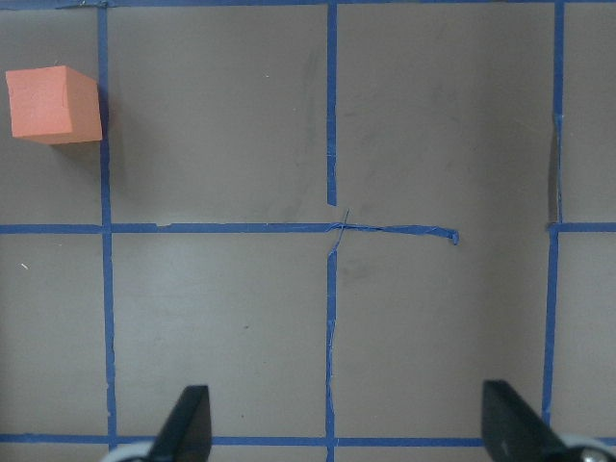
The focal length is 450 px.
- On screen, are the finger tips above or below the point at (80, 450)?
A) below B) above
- B
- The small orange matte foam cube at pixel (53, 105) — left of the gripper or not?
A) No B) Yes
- B
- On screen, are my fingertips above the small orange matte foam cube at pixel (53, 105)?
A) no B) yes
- A
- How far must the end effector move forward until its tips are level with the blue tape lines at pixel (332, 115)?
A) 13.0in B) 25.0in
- A
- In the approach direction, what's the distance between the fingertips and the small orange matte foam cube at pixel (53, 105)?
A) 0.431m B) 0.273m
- B
